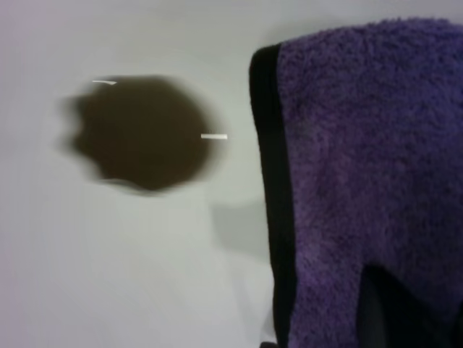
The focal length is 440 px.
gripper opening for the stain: 6.3 centimeters.
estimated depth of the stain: 21.5 centimeters.
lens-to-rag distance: 10.9 centimeters.
